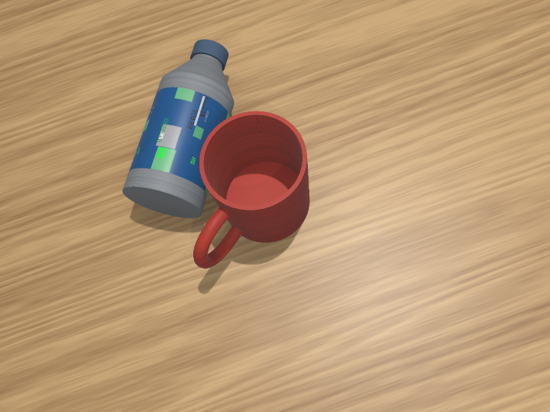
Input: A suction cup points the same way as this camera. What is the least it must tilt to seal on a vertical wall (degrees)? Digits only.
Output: 70
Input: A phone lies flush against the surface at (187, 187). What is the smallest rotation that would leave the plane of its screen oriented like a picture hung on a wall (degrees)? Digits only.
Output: 41
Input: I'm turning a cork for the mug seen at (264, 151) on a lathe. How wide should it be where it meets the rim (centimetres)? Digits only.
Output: 6.7
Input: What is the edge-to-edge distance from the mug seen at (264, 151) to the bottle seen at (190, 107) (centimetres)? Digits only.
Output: 0.6
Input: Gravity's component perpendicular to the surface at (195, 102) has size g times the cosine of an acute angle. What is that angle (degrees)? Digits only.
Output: 24
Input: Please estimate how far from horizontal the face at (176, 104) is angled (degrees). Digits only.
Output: 1
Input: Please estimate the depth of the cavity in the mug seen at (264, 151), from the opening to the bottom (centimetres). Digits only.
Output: 7.7
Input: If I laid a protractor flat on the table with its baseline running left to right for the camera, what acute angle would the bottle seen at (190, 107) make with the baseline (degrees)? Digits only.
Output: 76
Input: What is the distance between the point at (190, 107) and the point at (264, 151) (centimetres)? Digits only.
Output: 6.7
